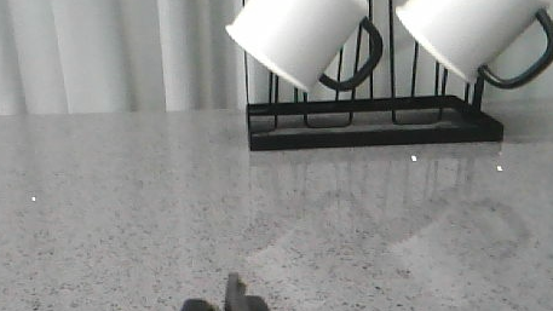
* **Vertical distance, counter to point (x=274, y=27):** 11.1 centimetres
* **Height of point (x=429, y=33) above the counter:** 9.8 centimetres
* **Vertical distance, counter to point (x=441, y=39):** 9.3 centimetres
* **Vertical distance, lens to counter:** 16.2 centimetres
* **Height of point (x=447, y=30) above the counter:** 10.0 centimetres
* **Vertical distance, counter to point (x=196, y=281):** 0.0 centimetres
